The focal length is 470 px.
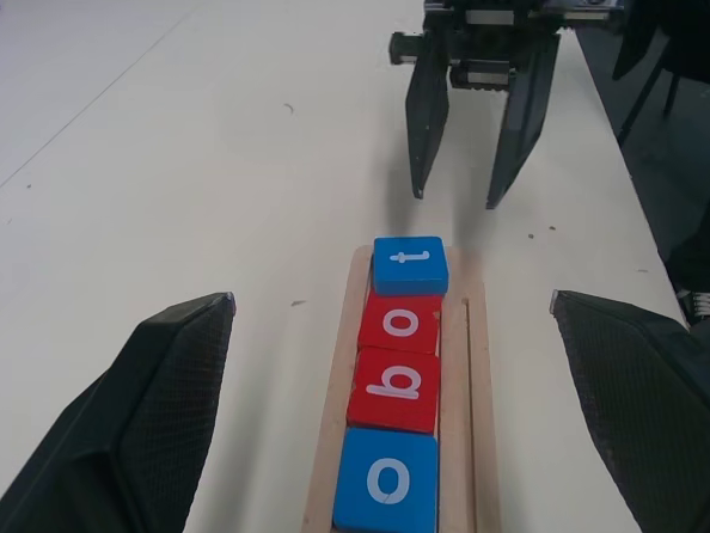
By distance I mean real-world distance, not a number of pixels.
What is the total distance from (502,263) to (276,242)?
0.368 feet

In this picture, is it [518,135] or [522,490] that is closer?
[522,490]

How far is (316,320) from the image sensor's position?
0.679 ft

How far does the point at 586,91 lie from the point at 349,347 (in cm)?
26.0

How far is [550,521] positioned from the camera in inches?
5.67

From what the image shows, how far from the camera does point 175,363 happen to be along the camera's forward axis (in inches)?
2.89

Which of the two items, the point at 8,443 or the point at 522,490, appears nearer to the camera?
the point at 522,490

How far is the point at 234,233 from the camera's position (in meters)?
0.251

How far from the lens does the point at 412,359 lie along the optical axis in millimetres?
176

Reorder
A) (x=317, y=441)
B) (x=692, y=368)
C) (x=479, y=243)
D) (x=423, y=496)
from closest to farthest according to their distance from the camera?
1. (x=692, y=368)
2. (x=423, y=496)
3. (x=317, y=441)
4. (x=479, y=243)

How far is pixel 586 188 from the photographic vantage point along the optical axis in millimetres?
252

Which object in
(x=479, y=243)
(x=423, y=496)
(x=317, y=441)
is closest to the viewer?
(x=423, y=496)

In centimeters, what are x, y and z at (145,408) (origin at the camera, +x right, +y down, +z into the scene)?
(-2.9, 2.0, 6.4)

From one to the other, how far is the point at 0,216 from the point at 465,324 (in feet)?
0.914

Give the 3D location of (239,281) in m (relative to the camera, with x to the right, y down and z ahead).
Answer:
(-0.055, 0.008, 0.227)

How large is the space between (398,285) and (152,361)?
13.6cm

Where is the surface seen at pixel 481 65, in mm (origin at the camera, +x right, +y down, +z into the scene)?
(56, -89, 208)

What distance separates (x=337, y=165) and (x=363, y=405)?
0.164 metres

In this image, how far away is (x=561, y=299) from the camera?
10.1cm

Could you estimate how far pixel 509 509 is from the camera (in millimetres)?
147

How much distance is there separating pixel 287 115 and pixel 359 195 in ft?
0.359

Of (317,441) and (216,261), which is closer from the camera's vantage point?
(317,441)

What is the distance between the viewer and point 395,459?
0.151 metres
